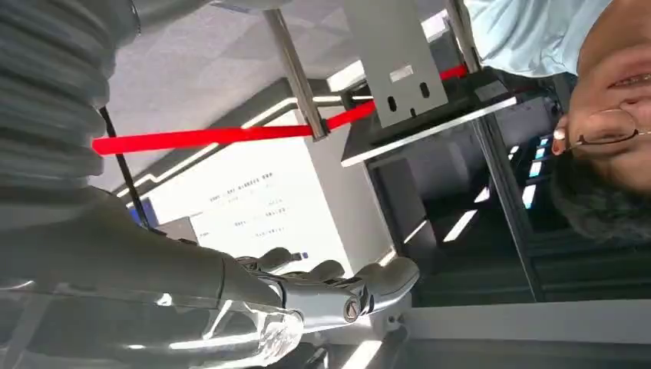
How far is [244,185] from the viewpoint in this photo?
370.4 centimetres

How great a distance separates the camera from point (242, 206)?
376.9 cm

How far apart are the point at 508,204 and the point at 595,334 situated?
46.90 inches

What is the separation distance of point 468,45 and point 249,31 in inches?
56.08

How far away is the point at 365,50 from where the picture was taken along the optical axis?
1.03m

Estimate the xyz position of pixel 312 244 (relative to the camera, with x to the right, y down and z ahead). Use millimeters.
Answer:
(-141, 582, 3351)

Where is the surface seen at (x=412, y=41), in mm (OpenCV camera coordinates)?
(255, -429, 973)

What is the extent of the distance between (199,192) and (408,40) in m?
3.71

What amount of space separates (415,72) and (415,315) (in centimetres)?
309.2

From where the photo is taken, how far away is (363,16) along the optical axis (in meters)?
1.02

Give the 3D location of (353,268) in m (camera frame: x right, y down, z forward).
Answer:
(0.271, 0.804, 3.275)

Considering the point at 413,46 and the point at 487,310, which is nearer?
the point at 413,46

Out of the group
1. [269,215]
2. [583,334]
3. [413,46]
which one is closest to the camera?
[413,46]

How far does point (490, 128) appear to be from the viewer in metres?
3.13

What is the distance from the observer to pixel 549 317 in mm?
2687

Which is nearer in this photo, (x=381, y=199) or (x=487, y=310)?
(x=487, y=310)

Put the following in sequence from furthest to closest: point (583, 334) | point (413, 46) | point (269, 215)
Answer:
1. point (269, 215)
2. point (583, 334)
3. point (413, 46)

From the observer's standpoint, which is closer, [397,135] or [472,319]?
[397,135]

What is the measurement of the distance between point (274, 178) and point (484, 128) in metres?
2.11

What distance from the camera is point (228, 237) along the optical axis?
13.149ft

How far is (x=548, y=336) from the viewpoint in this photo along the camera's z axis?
8.807 ft

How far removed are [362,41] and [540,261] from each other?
3.19 meters

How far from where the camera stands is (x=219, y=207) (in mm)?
4004
